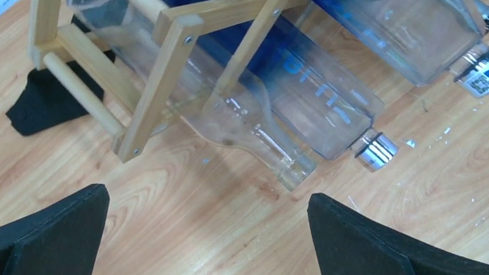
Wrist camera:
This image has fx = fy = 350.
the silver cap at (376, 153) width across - 3.0 centimeters.
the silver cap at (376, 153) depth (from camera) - 31.2 centimeters.
